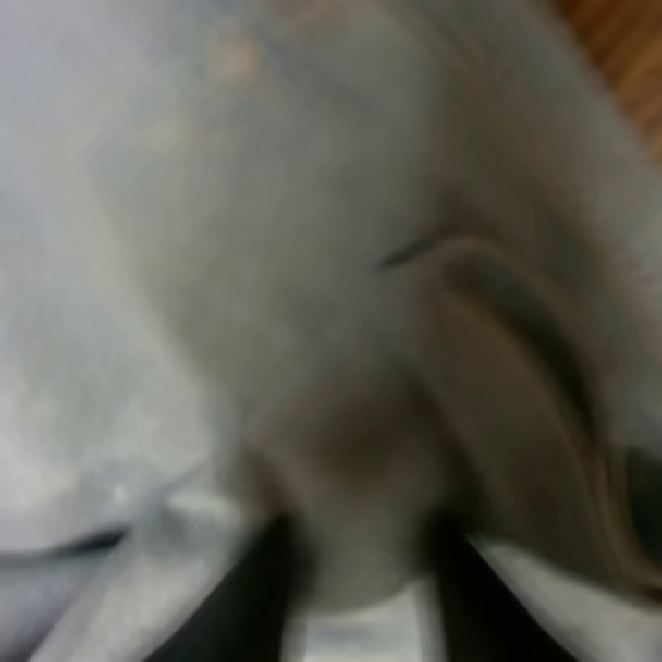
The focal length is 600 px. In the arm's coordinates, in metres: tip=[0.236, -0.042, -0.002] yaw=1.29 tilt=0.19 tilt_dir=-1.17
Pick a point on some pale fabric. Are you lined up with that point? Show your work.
Pale fabric: pixel (385, 422)
Where the gripper would land: (363, 525)
Error right in the image ≈ 0.004 m
Error up in the image ≈ 0.020 m
Image right, in the arm's axes = (cos(yaw), sin(yaw)) = (cos(1.29), sin(1.29)) = (0.277, 0.961)
Image up, in the arm's axes = (-sin(yaw), cos(yaw)) = (-0.961, 0.277)
Move = error right · image right + error up · image up = 0.004 · (0.277, 0.961) + 0.020 · (-0.961, 0.277) = (-0.018, 0.009) m
Goal = tip + move = (0.236, -0.042) + (-0.018, 0.009) = (0.218, -0.033) m
Length of the move = √((-0.018)² + 0.009²) = 0.02012 m
Lined up (within 0.02 m)? 0.02012 ≥ 0.02, so no
